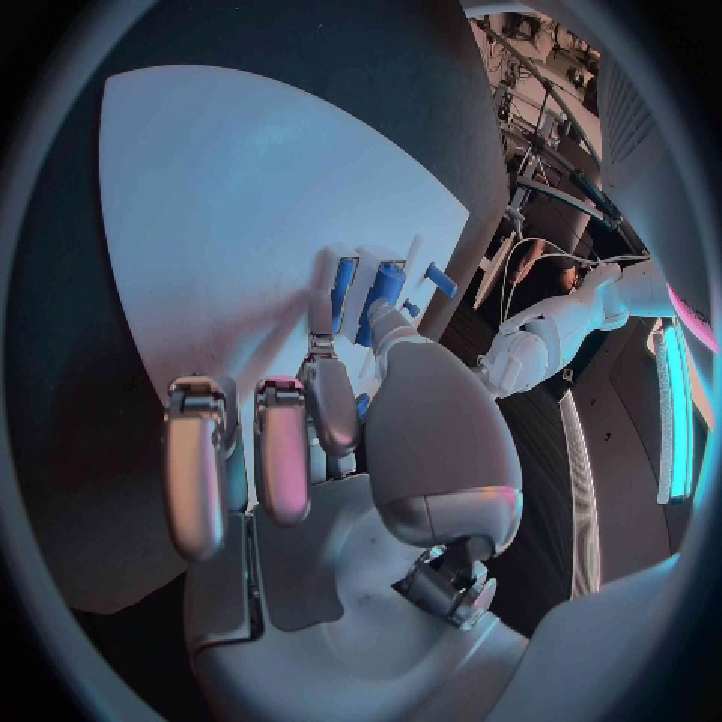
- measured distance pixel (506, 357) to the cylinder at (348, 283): 12.3 inches
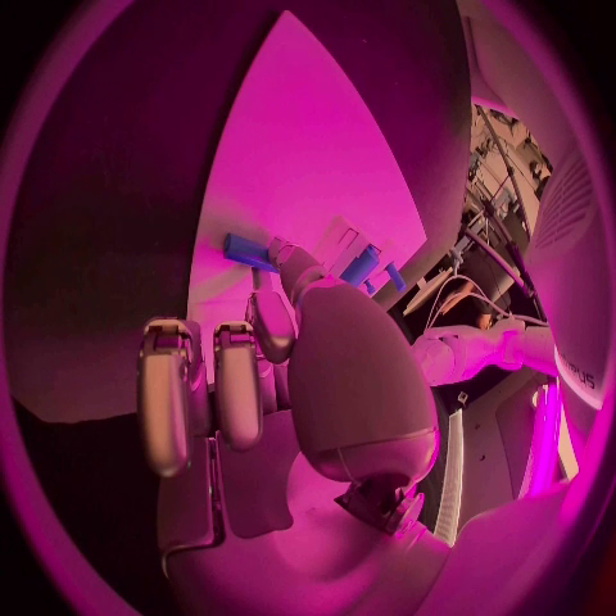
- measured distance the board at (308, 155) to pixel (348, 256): 3.8 inches
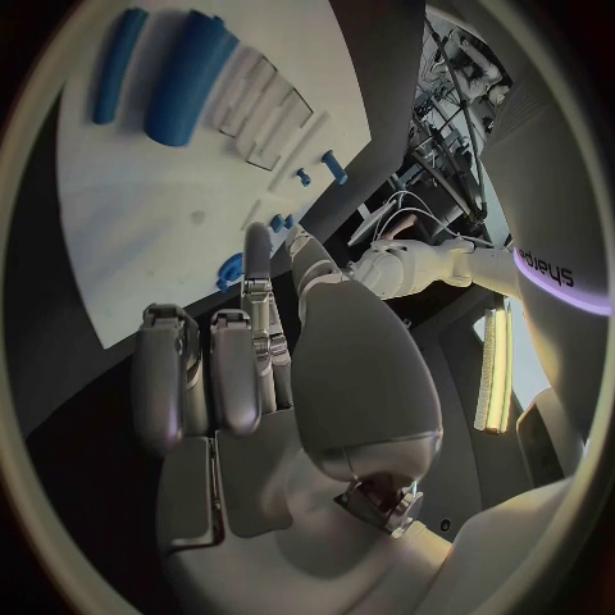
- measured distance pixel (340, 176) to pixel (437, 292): 138.0 inches
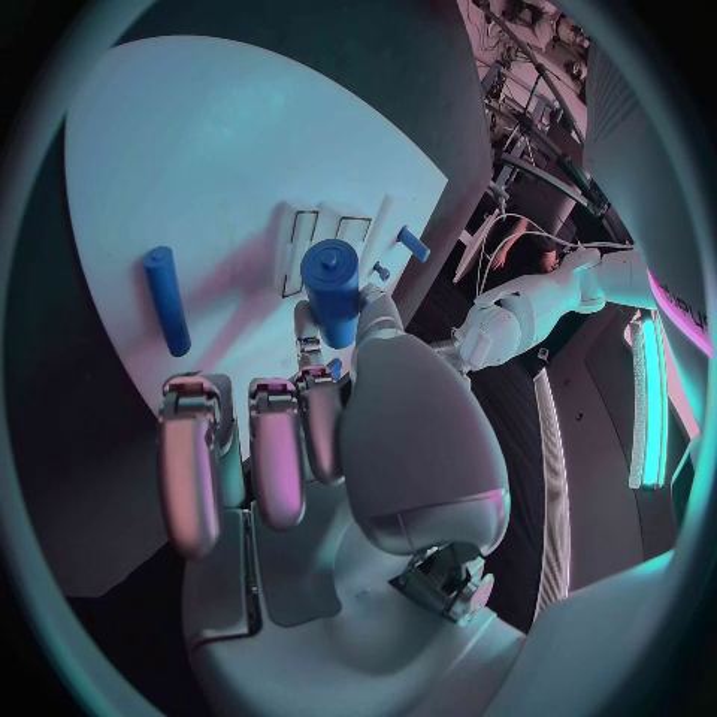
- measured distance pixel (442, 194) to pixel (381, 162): 8.1 inches
